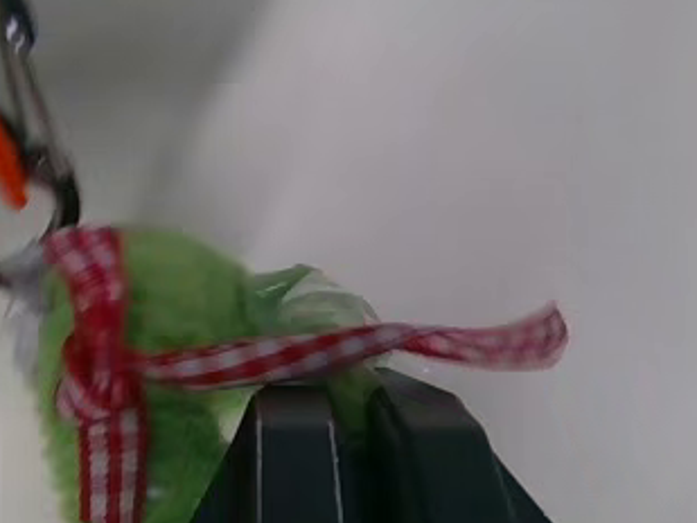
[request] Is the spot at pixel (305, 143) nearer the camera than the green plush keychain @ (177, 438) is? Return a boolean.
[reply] False
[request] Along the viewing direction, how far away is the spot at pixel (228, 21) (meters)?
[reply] 0.173 m.
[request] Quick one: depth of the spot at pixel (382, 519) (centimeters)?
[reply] 7.2 cm.
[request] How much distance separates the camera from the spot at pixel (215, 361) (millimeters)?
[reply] 92 mm.
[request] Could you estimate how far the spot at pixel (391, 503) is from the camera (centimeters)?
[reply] 7.0 cm.
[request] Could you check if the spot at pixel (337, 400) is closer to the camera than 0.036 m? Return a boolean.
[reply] False
